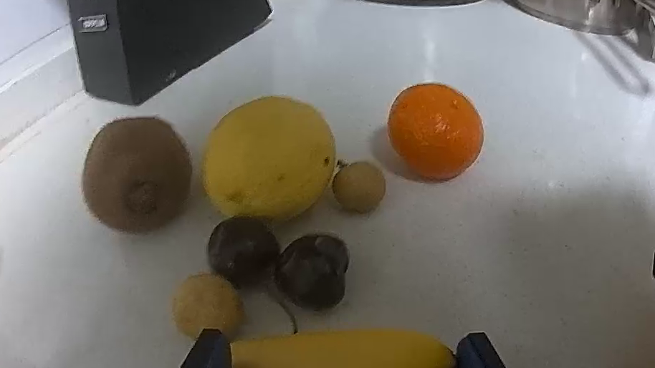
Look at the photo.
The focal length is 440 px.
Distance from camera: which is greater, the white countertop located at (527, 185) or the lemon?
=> In this photo, of the white countertop and the lemon, the more distant one is the white countertop.
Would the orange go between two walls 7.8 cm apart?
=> yep
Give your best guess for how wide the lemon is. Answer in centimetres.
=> From the image, the width of the lemon is estimated at 5.6 cm.
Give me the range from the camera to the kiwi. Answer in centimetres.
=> The picture puts the kiwi at a depth of 17.6 cm.
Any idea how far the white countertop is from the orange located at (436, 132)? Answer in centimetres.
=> A straight line from the white countertop to the orange would be 5.7 cm long.
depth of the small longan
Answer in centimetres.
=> The camera sees the small longan at a depth of 19.0 cm.
